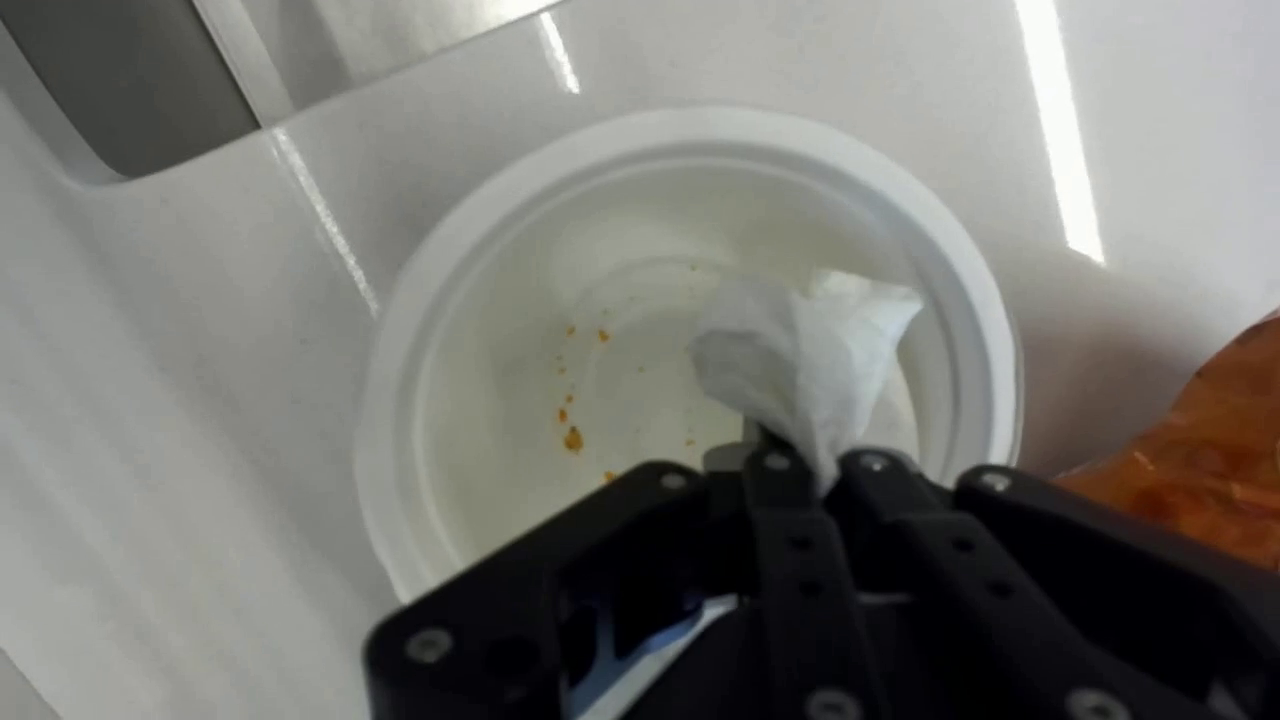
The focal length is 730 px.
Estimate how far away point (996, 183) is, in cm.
22.0
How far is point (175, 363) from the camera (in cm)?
20.5
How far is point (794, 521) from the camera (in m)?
0.101
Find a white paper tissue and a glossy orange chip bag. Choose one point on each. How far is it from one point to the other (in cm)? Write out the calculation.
White paper tissue: at (793, 353), depth ~ 14.1 cm
Glossy orange chip bag: at (1193, 476), depth ~ 18.2 cm
Offset across the image ~ 11.1 cm
Depth offset = 18.2 - 14.1 = 4.1 cm
Total distance = sqrt(offset across the image**2 + depth offset**2) = sqrt(11.1**2 + 4.1**2) = 11.8 cm
